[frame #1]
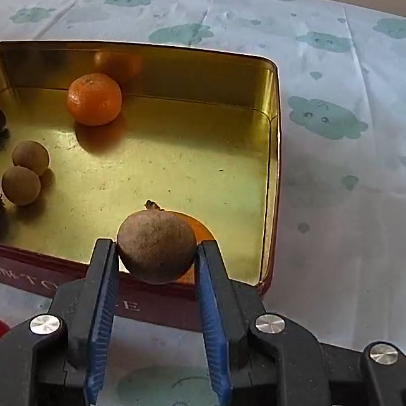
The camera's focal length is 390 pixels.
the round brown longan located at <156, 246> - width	0.024 m.
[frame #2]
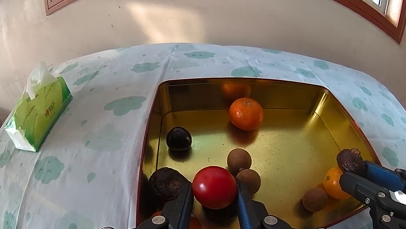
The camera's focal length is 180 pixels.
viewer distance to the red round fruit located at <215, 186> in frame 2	0.102 m.
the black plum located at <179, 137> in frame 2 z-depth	0.175 m.
